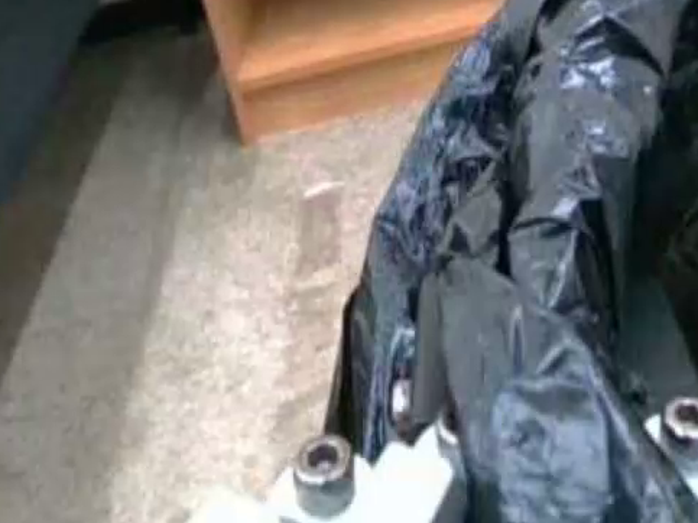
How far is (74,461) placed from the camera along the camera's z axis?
2.230 feet

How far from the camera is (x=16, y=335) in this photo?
818mm

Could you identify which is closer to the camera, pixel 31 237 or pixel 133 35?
pixel 31 237

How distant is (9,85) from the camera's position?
2.082 ft

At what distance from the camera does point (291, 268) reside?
0.779m

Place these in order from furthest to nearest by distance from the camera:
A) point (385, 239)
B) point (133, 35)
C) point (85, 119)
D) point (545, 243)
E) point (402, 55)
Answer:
1. point (133, 35)
2. point (85, 119)
3. point (402, 55)
4. point (385, 239)
5. point (545, 243)

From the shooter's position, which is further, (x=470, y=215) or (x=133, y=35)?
(x=133, y=35)

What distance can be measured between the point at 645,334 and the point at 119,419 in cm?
65.4

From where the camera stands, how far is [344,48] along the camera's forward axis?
0.927 m

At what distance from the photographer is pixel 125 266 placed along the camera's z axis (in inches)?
33.62

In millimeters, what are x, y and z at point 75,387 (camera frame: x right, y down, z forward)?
(-262, 93, 742)

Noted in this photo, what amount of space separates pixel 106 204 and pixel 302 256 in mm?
299

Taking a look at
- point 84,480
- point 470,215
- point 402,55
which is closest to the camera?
point 470,215

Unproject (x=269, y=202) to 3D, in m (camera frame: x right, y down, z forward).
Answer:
(-0.090, -0.052, 0.868)

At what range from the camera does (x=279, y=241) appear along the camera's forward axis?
0.814m

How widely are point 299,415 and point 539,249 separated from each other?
56.0 cm

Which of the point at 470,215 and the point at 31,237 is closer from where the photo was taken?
the point at 470,215

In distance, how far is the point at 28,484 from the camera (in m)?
0.676

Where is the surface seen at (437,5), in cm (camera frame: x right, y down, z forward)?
(12.0, -25.9, 94.4)

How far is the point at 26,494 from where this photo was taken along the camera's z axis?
0.669 m

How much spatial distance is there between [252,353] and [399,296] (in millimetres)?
588

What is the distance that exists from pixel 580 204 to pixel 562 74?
2.1 centimetres

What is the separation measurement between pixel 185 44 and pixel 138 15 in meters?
0.115
